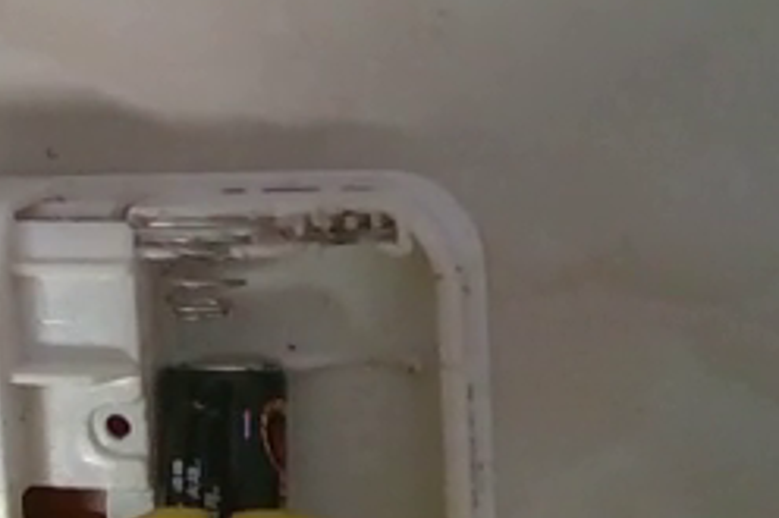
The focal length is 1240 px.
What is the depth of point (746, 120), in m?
0.095
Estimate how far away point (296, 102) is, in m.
0.105
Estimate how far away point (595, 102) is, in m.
0.098
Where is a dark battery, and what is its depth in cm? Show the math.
Position in the image: (218, 409)
Edge pixels: (219, 362), (219, 510)
Span in the image = 510 - 362 = 148 px
Real span ~ 1.1 cm
Distance = focal length * real span / span in the image = 1240 * 1.1 / 148 = 9.2 cm
